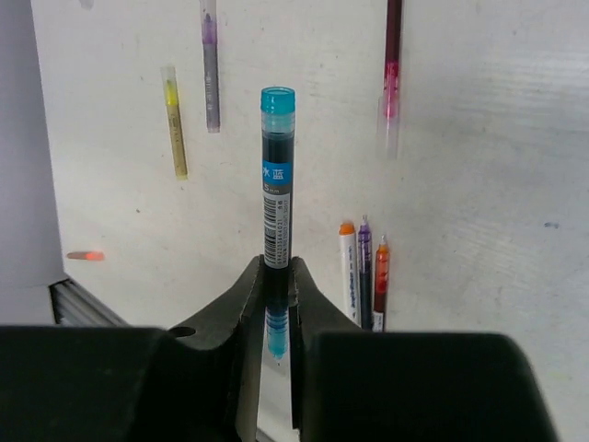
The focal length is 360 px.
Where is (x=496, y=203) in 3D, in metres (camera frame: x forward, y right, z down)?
(0.233, 0.131, -0.015)

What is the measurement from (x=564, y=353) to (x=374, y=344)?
0.877 ft

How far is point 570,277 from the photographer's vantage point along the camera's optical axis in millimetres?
219

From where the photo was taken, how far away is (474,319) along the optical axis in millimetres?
259

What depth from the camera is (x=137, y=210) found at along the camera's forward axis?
0.484 metres

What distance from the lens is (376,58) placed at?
255 mm

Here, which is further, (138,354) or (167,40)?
(167,40)

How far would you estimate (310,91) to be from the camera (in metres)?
0.292

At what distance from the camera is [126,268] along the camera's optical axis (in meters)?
0.539

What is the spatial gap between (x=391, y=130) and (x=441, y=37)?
0.213ft

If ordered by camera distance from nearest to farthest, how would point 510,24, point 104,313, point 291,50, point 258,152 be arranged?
point 510,24, point 291,50, point 258,152, point 104,313

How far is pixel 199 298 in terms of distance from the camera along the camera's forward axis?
449 mm

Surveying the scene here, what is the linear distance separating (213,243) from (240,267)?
0.144 ft

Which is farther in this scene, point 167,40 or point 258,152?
point 167,40

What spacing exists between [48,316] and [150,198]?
49.0 cm

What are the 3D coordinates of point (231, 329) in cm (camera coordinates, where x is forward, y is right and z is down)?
(7.9, -1.4, 2.3)

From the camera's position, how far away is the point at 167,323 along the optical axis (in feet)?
1.664

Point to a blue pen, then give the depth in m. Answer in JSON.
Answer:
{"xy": [277, 175], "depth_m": 0.124}
